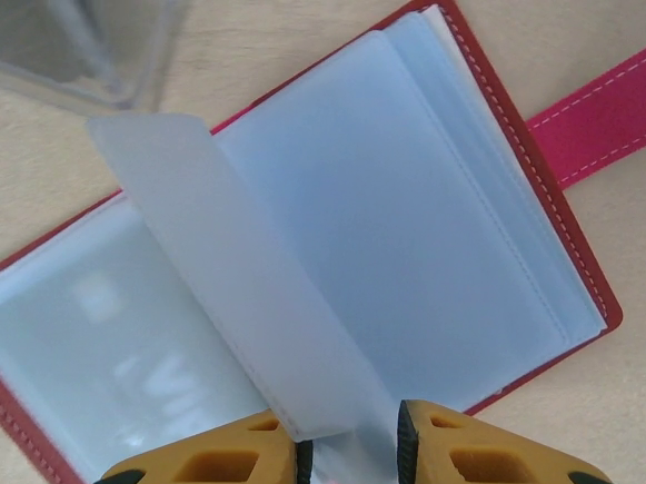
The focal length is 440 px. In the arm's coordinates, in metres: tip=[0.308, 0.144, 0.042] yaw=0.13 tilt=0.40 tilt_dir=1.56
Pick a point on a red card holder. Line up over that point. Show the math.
Red card holder: at (18, 423)
Where the gripper would land: (356, 422)
Offset right in the image: about -0.091 m
Offset up in the image: about -0.011 m
Image right, in the arm's axes = (cos(yaw), sin(yaw)) = (cos(0.13), sin(0.13)) = (0.992, 0.130)
Image up, in the arm's axes = (-sin(yaw), cos(yaw)) = (-0.130, 0.992)
Move = offset right * image right + offset up * image up = -0.091 * (0.992, 0.130) + (-0.011) * (-0.130, 0.992) = (-0.089, -0.023) m
Goal = tip + move = (0.308, 0.144) + (-0.089, -0.023) = (0.219, 0.121) m
Distance to move = sqrt((-0.089)^2 + (-0.023)^2) = 0.092 m
Lined up before moving (within 0.02 m)? 0.092 >= 0.02, so no
